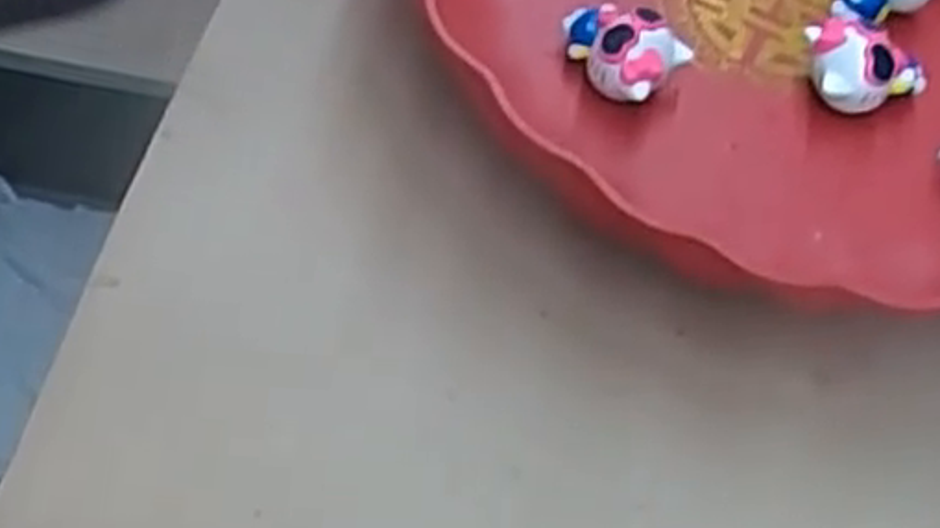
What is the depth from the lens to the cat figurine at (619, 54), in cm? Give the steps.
Edge pixels: (577, 7), (657, 94)
True span parallel to the image plane ≈ 3.3 cm
Span in pixels = √((657 - 577)² + (94 - 7)²) = 118 px
Focal length ≈ 1310 px
Depth = focal length × true span / span in pixels = 1310 × 3.3 / 118 = 36.6 cm
